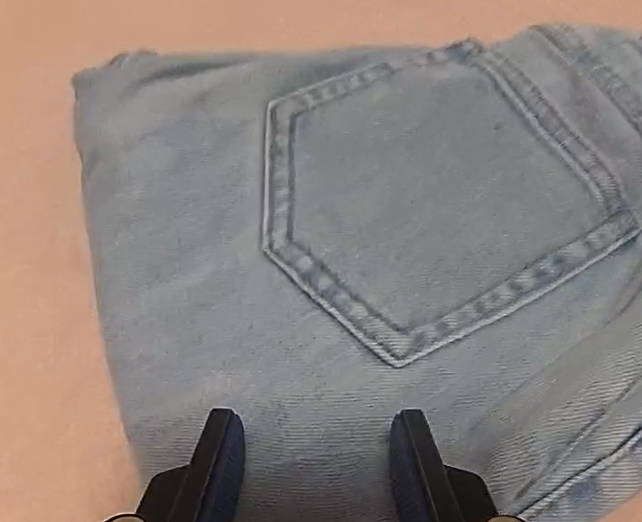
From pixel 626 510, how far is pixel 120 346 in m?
0.144

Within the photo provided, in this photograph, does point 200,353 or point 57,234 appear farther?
point 57,234

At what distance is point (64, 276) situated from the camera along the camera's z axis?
17.7 centimetres

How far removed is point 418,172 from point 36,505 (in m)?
0.141

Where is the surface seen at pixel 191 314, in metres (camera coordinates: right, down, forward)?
(-0.032, 0.013, 0.137)

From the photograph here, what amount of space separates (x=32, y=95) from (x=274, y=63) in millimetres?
144

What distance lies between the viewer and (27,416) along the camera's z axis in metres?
0.146

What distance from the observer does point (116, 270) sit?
14.6cm

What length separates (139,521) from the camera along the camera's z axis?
74 millimetres

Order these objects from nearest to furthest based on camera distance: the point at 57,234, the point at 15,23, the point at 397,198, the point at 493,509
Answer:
1. the point at 493,509
2. the point at 397,198
3. the point at 57,234
4. the point at 15,23

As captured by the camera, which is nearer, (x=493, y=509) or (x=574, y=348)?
(x=493, y=509)

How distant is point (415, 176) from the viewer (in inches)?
5.93

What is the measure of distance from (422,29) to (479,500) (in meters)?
0.240

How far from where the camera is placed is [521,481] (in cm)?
10.9

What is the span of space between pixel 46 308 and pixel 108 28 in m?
0.180

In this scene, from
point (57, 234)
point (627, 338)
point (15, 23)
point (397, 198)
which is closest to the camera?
point (627, 338)

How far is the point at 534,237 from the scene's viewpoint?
5.44 inches

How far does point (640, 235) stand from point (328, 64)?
10.9cm

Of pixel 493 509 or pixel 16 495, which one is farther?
pixel 16 495

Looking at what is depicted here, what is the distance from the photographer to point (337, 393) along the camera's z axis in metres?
0.123

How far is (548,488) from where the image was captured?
0.109 metres

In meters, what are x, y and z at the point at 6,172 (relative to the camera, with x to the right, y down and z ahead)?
(-0.133, -0.038, 0.209)

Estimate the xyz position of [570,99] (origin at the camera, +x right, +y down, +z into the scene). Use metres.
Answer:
(0.077, -0.051, 0.157)
